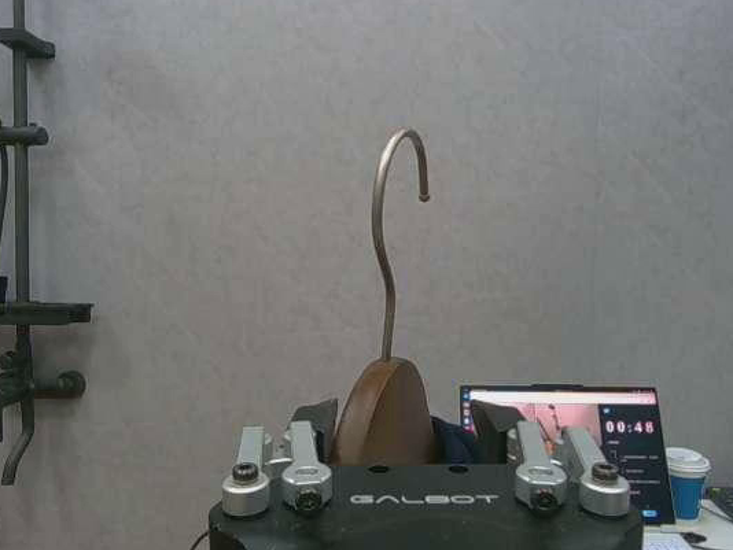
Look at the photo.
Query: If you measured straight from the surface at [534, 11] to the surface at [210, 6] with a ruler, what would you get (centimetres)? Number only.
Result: 67.4
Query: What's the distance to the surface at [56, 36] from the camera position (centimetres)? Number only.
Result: 118.5
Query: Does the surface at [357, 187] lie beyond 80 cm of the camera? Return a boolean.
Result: true
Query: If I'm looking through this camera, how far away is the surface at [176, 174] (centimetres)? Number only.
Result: 116.5
